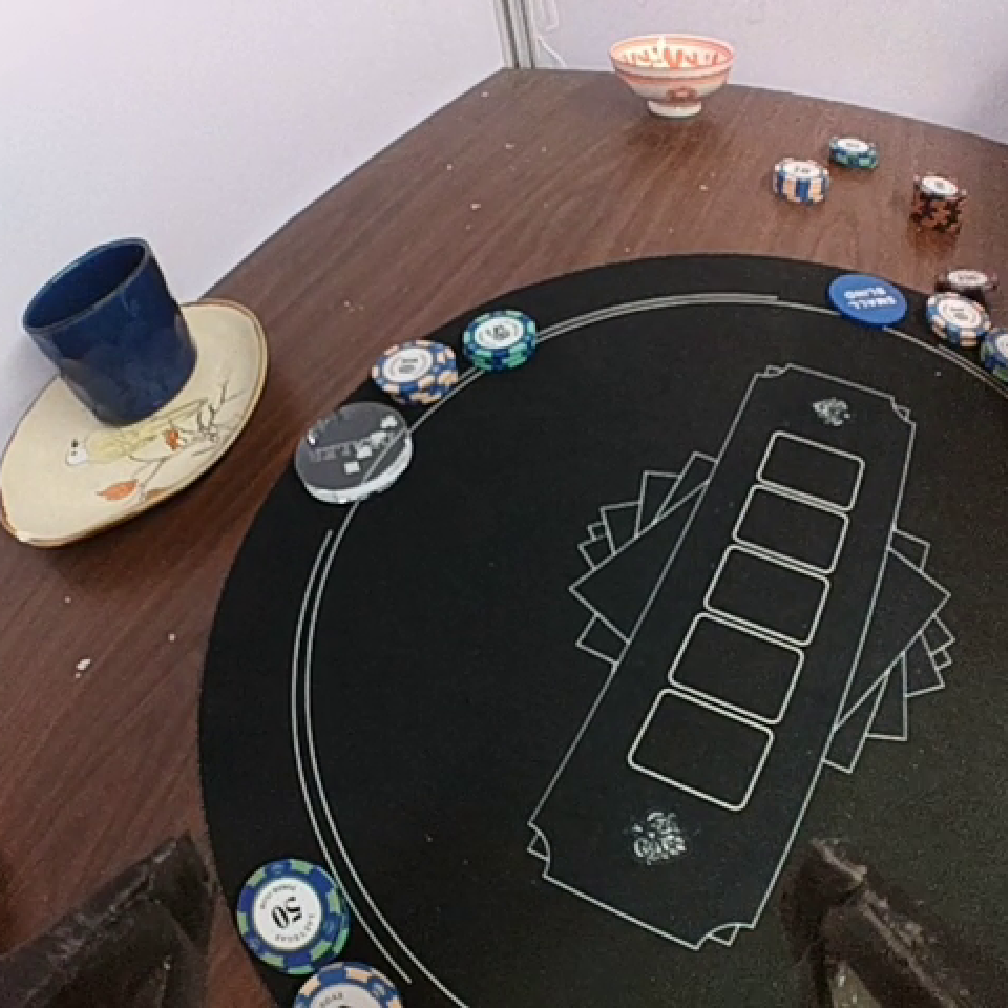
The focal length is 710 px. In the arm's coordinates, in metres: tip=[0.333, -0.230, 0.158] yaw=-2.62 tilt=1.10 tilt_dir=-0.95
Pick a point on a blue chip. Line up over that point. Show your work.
Blue chip: at (866, 299)
Going straight down, the gripper lands at: (579, 953)
Gap right in the image ≈ 0.193 m
Gap up in the image ≈ 0.312 m
Image right, in the arm's axes = (cos(yaw), sin(yaw)) = (cos(-2.62), sin(-2.62)) = (-0.867, -0.498)
Image up, in the arm's axes = (-sin(yaw), cos(yaw)) = (0.498, -0.867)
Move = gap right × image right + gap up × image up = 0.193 × (-0.867, -0.498) + 0.312 × (0.498, -0.867) = (-0.012, -0.367) m
New position = tip + move = (0.333, -0.230) + (-0.012, -0.367) = (0.321, -0.597) m
Distance to move = √((-0.012)² + (-0.367)²) = 0.367 m
Lined up before the move (within 0.02 m)? 0.367 ≥ 0.02, so no
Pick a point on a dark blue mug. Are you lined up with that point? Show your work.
Dark blue mug: at (106, 320)
Going straight down, the gripper lands at: (579, 953)
Gap right in the image ≈ -0.227 m
Gap up in the image ≈ 0.279 m
Image right, in the arm's axes = (cos(yaw), sin(yaw)) = (cos(-2.62), sin(-2.62)) = (-0.867, -0.498)
Image up, in the arm's axes = (-sin(yaw), cos(yaw)) = (0.498, -0.867)
Move = gap right × image right + gap up × image up = -0.227 × (-0.867, -0.498) + 0.279 × (0.498, -0.867) = (0.336, -0.129) m
New position = tip + move = (0.333, -0.230) + (0.336, -0.129) = (0.669, -0.359) m
Distance to move = √(0.336² + (-0.129)²) = 0.360 m
Lined up (within 0.02 m)? 0.360 ≥ 0.02, so no
